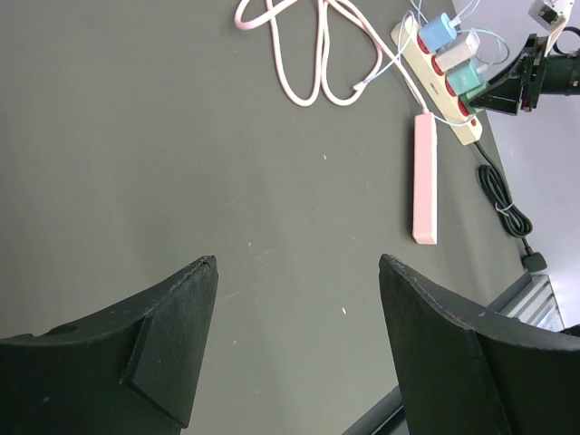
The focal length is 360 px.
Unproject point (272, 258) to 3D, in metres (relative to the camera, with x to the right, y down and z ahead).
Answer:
(-0.023, 0.042, 0.365)

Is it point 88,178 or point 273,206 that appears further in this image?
point 273,206

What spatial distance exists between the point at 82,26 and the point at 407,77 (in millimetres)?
463

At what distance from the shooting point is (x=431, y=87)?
2.001ft

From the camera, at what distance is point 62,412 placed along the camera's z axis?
59 millimetres

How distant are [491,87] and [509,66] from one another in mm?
46

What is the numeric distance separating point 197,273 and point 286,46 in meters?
0.39

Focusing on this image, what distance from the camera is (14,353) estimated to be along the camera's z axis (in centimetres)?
4.6

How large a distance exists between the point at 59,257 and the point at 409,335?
25.3 cm

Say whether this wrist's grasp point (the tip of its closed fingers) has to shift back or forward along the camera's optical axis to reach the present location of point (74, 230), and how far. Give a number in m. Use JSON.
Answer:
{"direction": "forward", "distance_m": 0.115}

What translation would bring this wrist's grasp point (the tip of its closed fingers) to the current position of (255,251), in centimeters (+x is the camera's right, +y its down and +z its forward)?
(-4.0, 1.4, 20.4)

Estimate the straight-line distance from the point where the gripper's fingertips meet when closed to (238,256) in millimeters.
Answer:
201

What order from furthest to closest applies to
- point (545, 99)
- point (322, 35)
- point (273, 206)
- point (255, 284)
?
point (545, 99), point (322, 35), point (273, 206), point (255, 284)

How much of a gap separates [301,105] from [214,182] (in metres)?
0.16

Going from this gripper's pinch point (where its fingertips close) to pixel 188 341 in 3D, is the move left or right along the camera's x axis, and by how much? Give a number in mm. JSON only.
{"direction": "left", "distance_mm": 35}

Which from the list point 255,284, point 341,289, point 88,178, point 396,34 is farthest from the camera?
point 396,34

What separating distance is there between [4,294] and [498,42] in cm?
93.9

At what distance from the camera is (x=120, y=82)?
0.30m

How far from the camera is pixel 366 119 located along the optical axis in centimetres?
50.0

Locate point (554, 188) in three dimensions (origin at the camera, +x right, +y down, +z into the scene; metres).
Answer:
(0.552, -0.062, 0.745)

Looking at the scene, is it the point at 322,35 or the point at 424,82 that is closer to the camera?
the point at 322,35

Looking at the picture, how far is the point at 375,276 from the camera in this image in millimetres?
453

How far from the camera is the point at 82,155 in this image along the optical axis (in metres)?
0.28

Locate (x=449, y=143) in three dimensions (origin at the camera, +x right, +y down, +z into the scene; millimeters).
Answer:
(277, -134, 631)

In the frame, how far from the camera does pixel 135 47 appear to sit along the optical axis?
31.7cm

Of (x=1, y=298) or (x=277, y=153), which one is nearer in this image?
(x=1, y=298)

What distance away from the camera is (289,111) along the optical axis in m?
0.42
